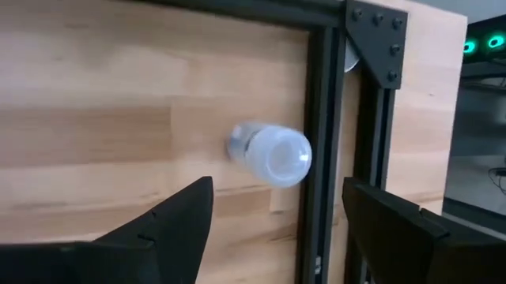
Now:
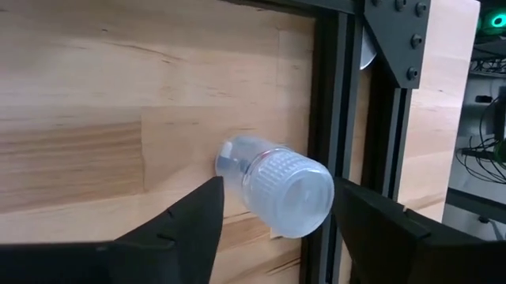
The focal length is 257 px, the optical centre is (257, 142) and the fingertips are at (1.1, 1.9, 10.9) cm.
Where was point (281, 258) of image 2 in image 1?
[279, 231]
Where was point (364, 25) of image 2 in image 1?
[346, 36]
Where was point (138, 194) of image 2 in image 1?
[165, 161]
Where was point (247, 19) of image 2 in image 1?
[252, 32]
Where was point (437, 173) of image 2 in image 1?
[433, 171]
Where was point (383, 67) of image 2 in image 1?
[367, 70]
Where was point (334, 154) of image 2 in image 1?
[322, 143]
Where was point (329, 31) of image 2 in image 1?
[318, 41]
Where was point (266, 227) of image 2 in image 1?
[265, 202]
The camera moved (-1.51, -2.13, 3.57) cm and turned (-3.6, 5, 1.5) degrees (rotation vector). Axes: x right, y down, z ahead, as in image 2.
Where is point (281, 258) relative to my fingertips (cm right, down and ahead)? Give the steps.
Match in image 1: (279, 231)
Lens distortion: small
Without the rotation = (279, 231) rotated by (3.6, -5, -1.5) degrees = (258, 213)
Parallax in y = 213 - 258 = -45 px
Pixels from centre = 213 - 142 = 71 px
Depth = (focal length * move down - pixels from centre * move ahead) / parallax = (257 * (-2.13) - 71 * 3.57) / (-45) = (-547.41 - 253.47) / (-45) = -800.88 / (-45) = 17.8 cm
Right of the camera = (x - centre x) * depth / focal length = (281 - 257) * 17.8 / 257 = 1.7 cm
Down from the camera = (y - centre y) * depth / focal length = (258 - 142) * 17.8 / 257 = 8.0 cm
From the fingertips = (right, down, depth) - fingertips = (1.7, 8.0, 17.8) - (1.1, 1.9, 10.9) = (0.6, 6.1, 6.9) cm
Is that point where the fingertips would close? no
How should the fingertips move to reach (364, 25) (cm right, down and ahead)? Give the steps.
Match in image 1: (346, 36)
Lens distortion: small
Without the rotation = (346, 36) rotated by (3.6, -5, -1.5) degrees = (321, 18)
Parallax in x = 321 - 364 = -43 px
Pixels from centre = 321 - 257 = 64 px
Depth = (focal length * move right - pixels from centre * move ahead) / parallax = (257 * (-1.51) - 64 * 3.57) / (-43) = (-388.07 - 228.48) / (-43) = -616.55 / (-43) = 14.3 cm
Right of the camera = (x - centre x) * depth / focal length = (364 - 257) * 14.3 / 257 = 6.0 cm
Down from the camera = (y - centre y) * depth / focal length = (25 - 142) * 14.3 / 257 = -6.5 cm
From the fingertips = (right, down, depth) - fingertips = (6.0, -6.5, 14.3) - (1.1, 1.9, 10.9) = (4.9, -8.4, 3.4) cm
Is that point where the fingertips would close? no
